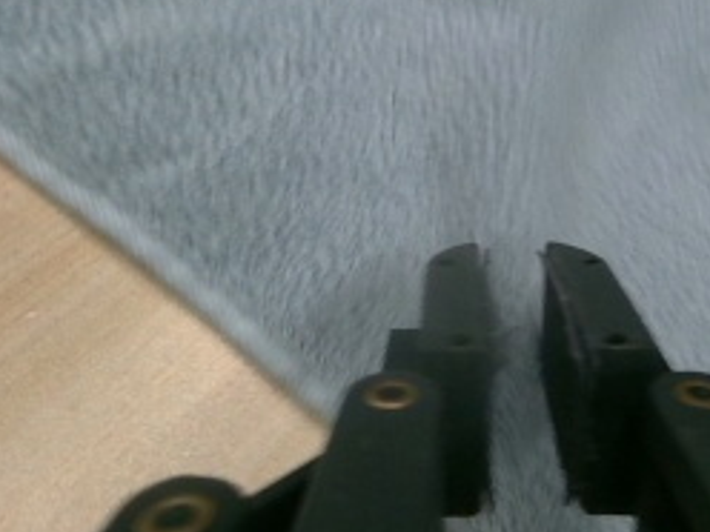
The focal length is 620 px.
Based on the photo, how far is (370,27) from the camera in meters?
0.154

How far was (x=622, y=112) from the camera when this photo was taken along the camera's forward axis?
15.7cm

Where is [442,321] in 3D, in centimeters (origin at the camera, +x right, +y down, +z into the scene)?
(1.2, 0.7, 8.1)

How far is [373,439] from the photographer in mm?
63

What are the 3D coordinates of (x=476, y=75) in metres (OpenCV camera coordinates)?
(0.029, -0.046, 0.146)

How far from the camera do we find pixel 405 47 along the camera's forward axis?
0.498 feet

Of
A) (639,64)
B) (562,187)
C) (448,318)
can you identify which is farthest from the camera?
(639,64)

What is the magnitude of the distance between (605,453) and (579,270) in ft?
0.094

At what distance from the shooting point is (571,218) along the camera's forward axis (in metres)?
0.131

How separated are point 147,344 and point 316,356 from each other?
0.033m

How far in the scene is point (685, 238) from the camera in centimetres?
13.7

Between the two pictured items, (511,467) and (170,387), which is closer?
(511,467)

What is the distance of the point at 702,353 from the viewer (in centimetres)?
12.2

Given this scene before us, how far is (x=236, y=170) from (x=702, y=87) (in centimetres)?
13.4

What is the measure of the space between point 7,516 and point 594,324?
0.093 m

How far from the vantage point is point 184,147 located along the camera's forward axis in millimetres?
119

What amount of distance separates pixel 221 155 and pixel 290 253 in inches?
1.01

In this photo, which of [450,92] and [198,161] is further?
[450,92]

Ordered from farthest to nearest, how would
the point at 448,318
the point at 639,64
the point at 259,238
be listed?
the point at 639,64 → the point at 259,238 → the point at 448,318

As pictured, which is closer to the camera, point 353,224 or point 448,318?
point 448,318

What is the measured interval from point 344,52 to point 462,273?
0.077m

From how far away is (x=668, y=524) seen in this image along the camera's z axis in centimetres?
6.2

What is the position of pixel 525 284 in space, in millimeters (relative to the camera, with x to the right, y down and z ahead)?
(31, 3, 110)
